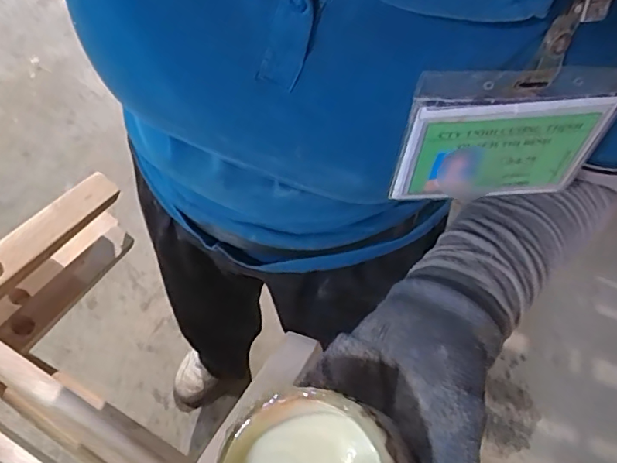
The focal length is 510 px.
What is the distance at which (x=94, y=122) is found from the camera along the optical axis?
157.0 centimetres

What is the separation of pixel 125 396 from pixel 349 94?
114.8 cm

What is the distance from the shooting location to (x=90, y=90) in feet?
5.396

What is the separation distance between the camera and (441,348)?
242 millimetres

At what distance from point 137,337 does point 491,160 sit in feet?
3.904

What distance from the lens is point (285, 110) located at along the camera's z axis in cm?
25.9

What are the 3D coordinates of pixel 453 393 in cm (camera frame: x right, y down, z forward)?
(6.4, 7.1, 22.9)

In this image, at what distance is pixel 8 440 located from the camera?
39.9 centimetres

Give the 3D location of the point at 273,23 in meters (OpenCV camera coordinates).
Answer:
(-0.016, -0.095, 0.235)

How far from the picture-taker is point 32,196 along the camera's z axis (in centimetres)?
142.2

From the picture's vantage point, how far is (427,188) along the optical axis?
0.280 metres

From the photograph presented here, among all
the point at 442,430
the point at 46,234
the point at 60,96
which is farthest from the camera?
the point at 60,96

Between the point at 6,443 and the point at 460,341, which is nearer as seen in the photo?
the point at 460,341

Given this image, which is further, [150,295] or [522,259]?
[150,295]

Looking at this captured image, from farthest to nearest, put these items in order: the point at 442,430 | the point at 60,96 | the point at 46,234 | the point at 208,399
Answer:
the point at 60,96 → the point at 208,399 → the point at 46,234 → the point at 442,430

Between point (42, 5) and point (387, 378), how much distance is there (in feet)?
6.747

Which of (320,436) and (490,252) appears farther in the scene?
(490,252)

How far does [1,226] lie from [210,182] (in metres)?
1.254

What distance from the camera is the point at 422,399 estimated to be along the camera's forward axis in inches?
9.15

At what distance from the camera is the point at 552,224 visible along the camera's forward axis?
328mm

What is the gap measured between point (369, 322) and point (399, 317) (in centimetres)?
1.7

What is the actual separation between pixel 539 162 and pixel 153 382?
114.4 cm

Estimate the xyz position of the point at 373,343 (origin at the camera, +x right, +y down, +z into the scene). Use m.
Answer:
(0.032, 0.056, 0.256)
